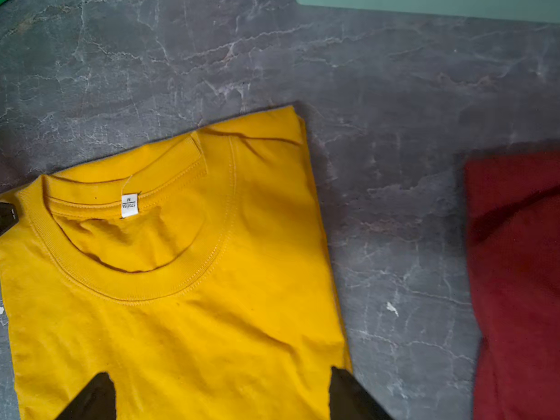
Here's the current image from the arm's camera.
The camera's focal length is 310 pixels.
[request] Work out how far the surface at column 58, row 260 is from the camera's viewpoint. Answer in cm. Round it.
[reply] 23 centimeters
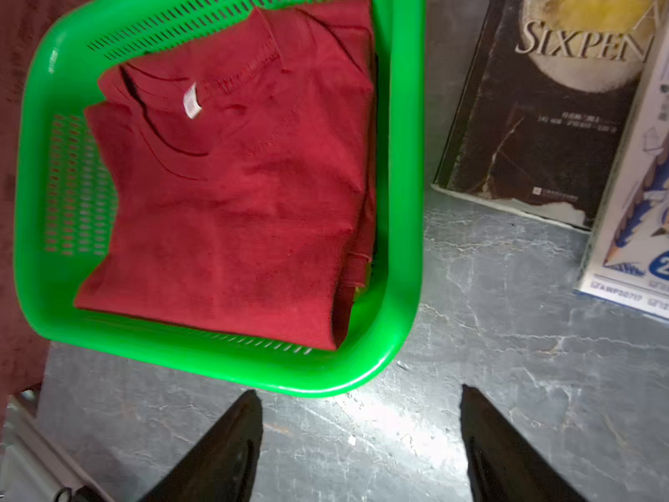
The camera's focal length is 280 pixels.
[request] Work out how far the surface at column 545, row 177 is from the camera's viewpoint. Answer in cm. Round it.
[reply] 18 centimeters
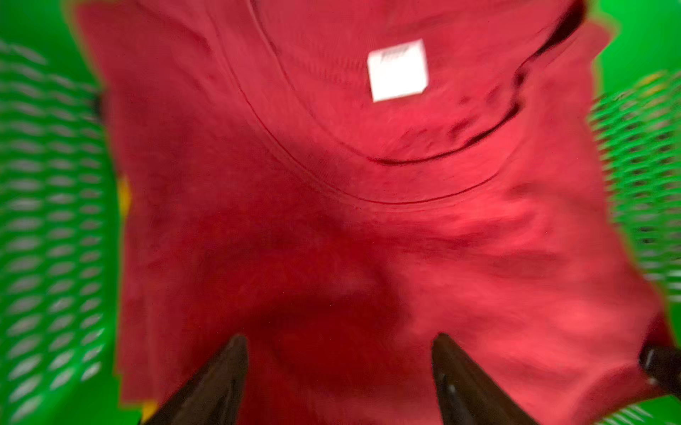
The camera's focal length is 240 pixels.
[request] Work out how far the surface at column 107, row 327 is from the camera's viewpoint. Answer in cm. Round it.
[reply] 11 centimeters
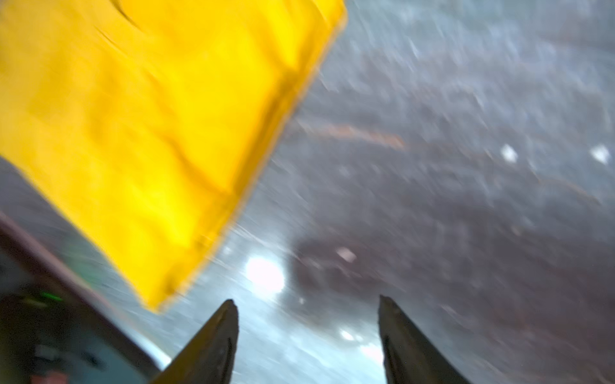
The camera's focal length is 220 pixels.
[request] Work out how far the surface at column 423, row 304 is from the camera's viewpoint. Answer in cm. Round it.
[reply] 13 centimeters
